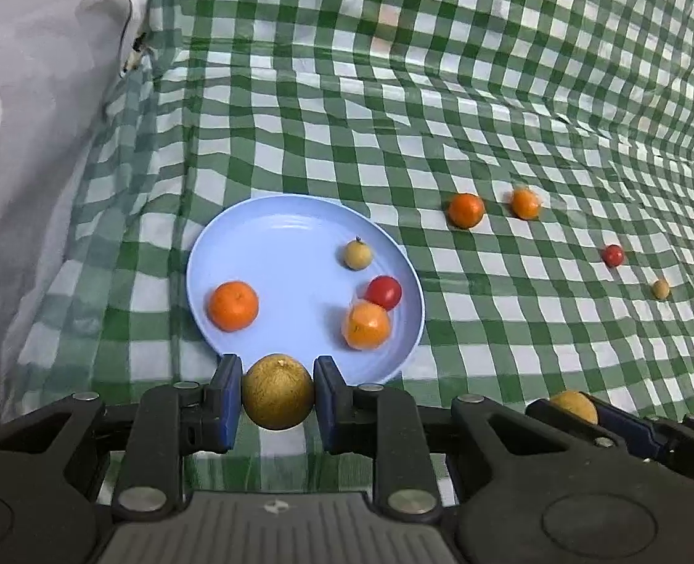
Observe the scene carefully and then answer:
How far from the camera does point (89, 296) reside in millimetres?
289

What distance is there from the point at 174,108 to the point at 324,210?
0.715ft

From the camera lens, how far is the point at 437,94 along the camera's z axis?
0.618 m

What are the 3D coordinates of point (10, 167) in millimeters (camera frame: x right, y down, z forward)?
(-222, -75, 239)

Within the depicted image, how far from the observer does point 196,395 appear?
0.333 feet

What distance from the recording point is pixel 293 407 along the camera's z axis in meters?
0.125

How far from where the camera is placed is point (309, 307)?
1.221 ft

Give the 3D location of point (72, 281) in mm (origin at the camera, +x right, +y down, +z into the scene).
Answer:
(-194, 2, 285)

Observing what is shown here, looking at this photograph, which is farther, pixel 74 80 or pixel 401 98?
pixel 401 98

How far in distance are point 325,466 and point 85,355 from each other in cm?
18.1

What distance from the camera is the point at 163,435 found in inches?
2.99

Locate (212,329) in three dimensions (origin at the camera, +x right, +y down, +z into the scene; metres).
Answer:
(-0.098, 0.036, 0.327)

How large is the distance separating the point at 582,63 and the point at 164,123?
70.7cm

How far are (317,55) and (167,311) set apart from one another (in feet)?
1.523

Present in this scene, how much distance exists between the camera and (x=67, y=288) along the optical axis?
28.0cm

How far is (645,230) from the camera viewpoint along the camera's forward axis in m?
0.602

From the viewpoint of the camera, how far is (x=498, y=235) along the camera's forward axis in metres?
0.503

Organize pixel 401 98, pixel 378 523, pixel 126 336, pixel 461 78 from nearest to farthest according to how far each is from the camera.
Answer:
pixel 378 523 < pixel 126 336 < pixel 401 98 < pixel 461 78

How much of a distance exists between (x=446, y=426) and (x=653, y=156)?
924 millimetres

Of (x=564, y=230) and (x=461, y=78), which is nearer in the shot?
(x=564, y=230)

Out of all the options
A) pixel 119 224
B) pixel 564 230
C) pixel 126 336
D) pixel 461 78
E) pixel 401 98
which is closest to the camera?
pixel 126 336

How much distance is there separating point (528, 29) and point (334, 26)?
0.329 meters

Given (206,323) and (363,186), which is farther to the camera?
(363,186)
